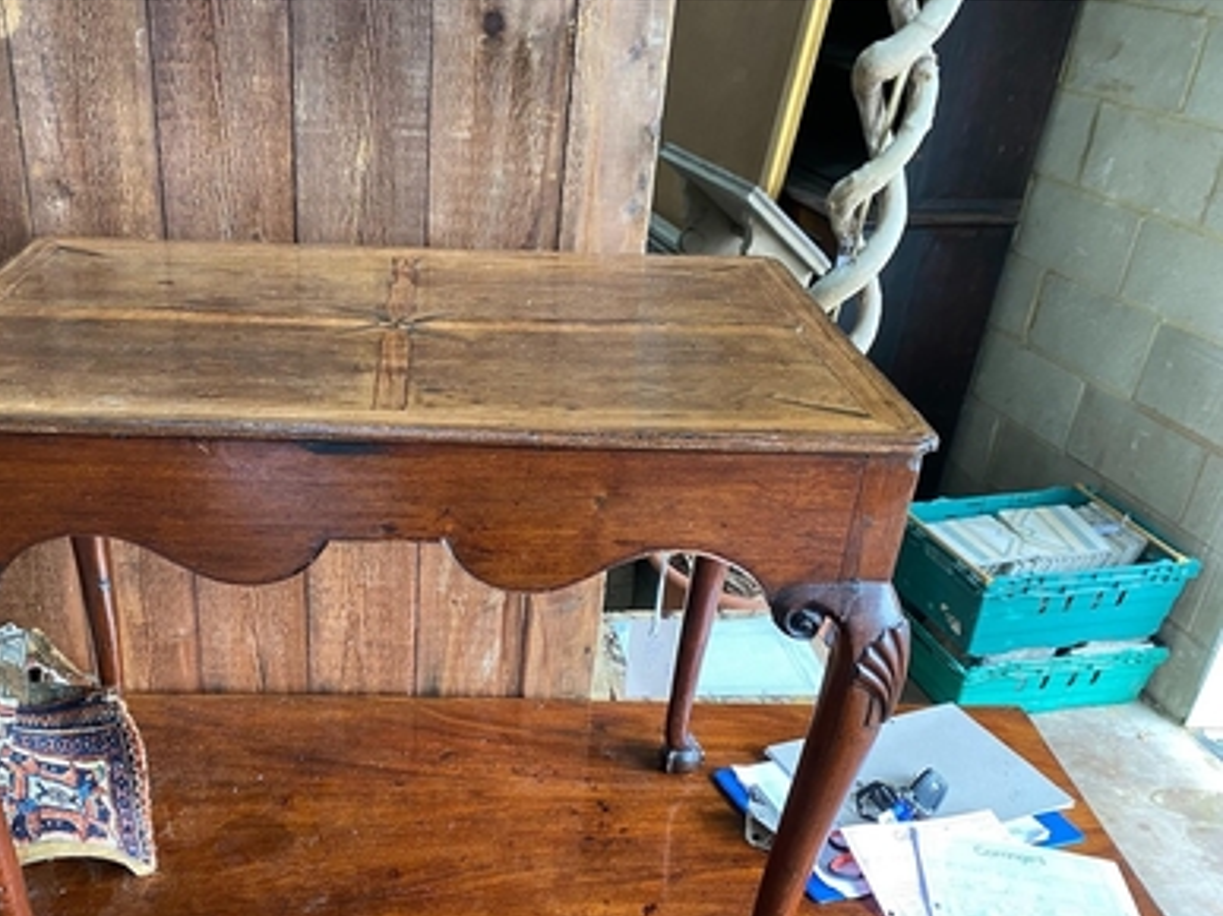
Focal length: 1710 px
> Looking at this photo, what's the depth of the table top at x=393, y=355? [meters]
~1.42 m
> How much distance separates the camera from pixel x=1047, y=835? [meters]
~1.83 m
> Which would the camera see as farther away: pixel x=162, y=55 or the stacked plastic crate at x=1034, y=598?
The stacked plastic crate at x=1034, y=598
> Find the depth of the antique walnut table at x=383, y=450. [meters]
~1.32 m
